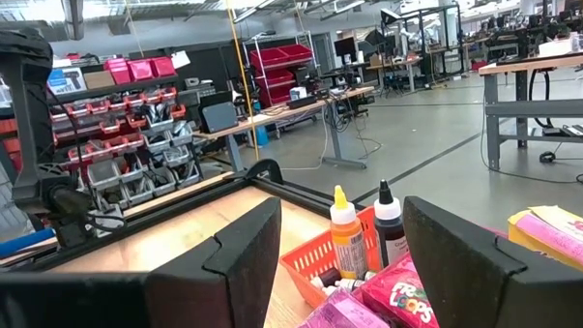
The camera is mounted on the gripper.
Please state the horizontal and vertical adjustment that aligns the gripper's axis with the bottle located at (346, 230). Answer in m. 0.028m to the right / 0.139m down
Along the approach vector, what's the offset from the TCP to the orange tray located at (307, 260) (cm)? 20.1cm
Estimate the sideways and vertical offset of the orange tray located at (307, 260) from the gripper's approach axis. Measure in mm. 14mm to the left / 186mm down
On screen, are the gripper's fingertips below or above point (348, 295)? above
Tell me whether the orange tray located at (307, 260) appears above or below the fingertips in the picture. below
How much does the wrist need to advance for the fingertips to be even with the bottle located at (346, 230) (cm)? 19.2cm
